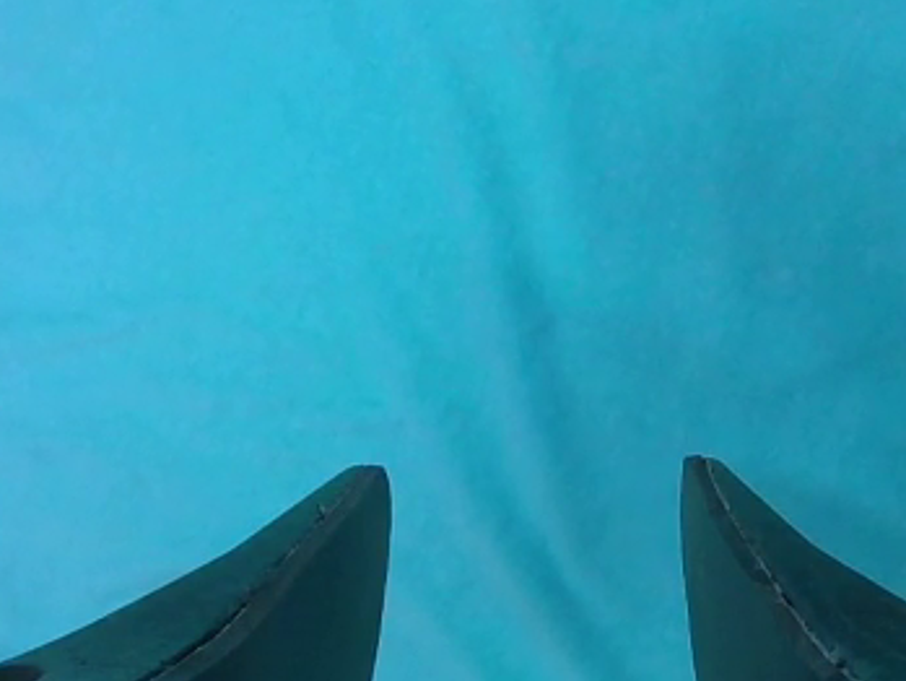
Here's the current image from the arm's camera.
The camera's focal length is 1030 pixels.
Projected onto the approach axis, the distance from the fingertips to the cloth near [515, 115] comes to 11.6 centimeters.
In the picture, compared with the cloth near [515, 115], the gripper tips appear lower.
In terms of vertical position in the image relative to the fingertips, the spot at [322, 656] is further down.
